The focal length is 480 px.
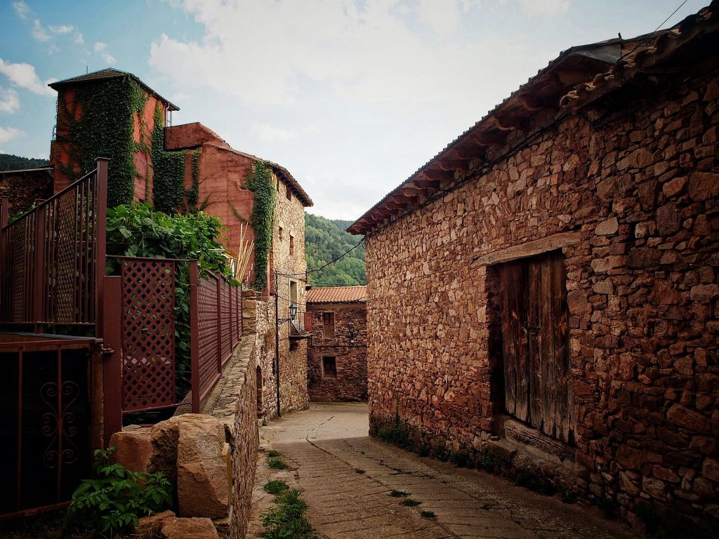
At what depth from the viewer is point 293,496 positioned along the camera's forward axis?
4.70 meters

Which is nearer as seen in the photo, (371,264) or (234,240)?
(371,264)

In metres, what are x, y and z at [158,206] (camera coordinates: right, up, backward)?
(-6.66, 2.08, -15.94)

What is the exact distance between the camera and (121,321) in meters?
2.90

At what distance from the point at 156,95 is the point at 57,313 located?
586 inches

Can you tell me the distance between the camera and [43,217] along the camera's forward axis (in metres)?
3.61

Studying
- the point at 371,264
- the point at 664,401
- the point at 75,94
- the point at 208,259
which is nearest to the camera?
the point at 664,401

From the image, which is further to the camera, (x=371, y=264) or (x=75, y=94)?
(x=75, y=94)

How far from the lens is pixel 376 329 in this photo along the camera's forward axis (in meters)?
9.92

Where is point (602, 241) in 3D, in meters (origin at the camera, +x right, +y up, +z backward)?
(2.03, 0.24, -4.02)

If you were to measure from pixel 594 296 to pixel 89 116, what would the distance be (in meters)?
15.8

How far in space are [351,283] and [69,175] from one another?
3122 centimetres

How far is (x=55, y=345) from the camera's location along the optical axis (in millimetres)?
2611

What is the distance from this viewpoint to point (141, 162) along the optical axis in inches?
603

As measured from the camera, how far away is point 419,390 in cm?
776

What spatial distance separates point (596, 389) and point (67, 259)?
4.21 metres

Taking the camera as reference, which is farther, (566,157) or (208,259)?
(208,259)

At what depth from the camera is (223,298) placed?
6.09m

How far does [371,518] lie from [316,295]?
20.7 meters

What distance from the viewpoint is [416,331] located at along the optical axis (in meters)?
7.93

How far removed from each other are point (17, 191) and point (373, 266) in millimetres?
13293

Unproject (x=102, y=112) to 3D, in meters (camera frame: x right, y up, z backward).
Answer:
(-7.96, 4.85, -14.89)

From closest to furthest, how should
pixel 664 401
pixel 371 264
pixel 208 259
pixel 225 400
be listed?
pixel 664 401 → pixel 225 400 → pixel 208 259 → pixel 371 264
